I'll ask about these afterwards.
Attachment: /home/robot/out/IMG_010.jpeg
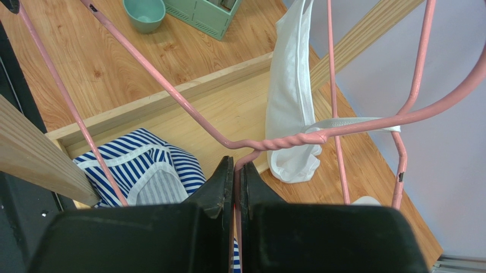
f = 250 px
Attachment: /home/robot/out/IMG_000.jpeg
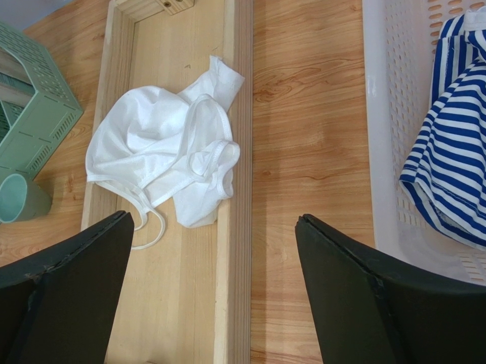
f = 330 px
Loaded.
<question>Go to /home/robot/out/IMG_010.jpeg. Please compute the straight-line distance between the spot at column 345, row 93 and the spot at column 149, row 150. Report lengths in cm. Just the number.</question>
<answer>59.0</answer>
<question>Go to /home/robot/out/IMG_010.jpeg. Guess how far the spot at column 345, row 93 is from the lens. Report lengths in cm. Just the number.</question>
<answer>72.6</answer>
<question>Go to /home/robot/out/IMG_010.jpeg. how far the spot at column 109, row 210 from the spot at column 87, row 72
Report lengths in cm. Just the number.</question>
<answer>56.1</answer>
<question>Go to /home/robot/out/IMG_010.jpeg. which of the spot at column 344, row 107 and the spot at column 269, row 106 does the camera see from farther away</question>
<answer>spot at column 344, row 107</answer>
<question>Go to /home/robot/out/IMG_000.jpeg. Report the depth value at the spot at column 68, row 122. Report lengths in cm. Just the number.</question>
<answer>56.6</answer>
